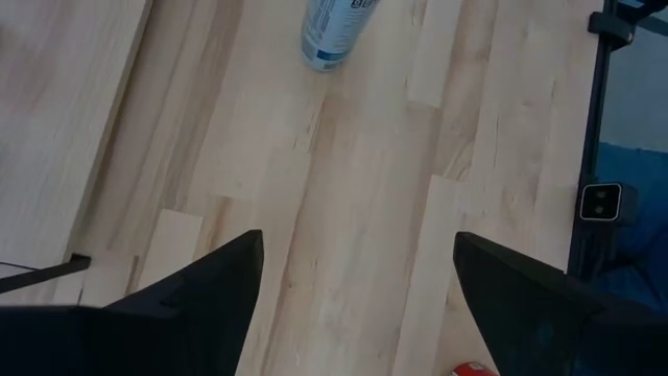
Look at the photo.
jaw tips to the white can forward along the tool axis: 20.9 centimetres.
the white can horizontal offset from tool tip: Left 1.0 centimetres.
